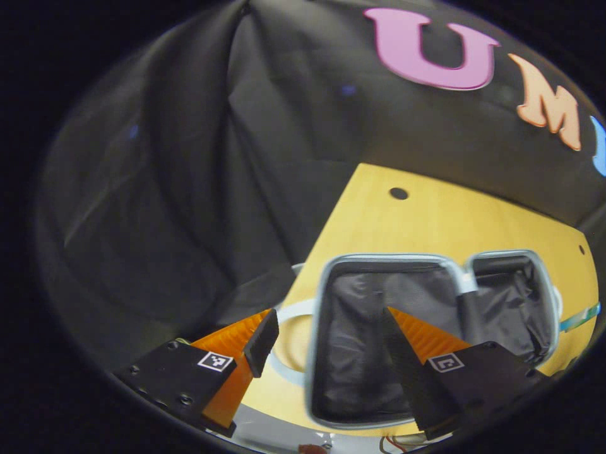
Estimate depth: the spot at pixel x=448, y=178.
478 millimeters
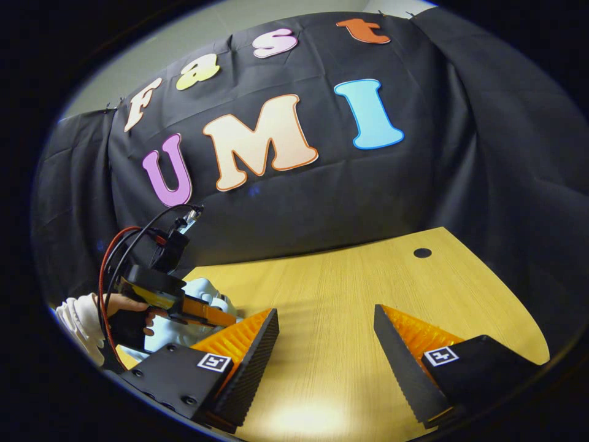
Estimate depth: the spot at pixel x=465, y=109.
405 millimeters
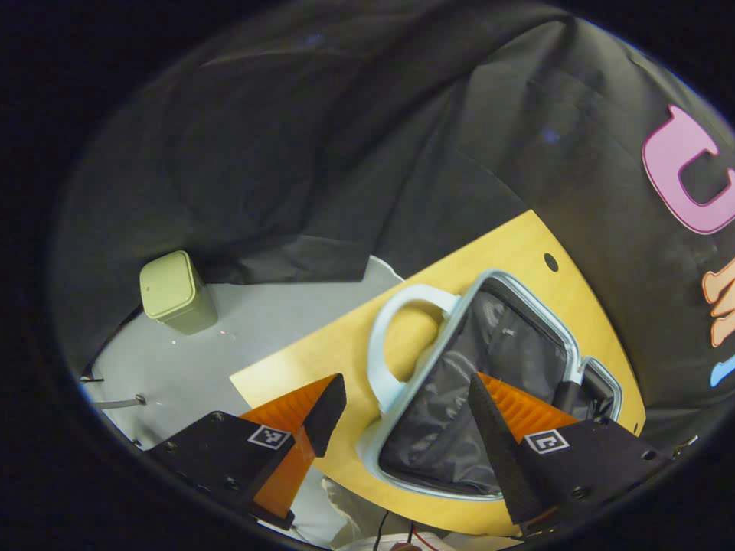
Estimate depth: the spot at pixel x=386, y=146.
541 millimeters
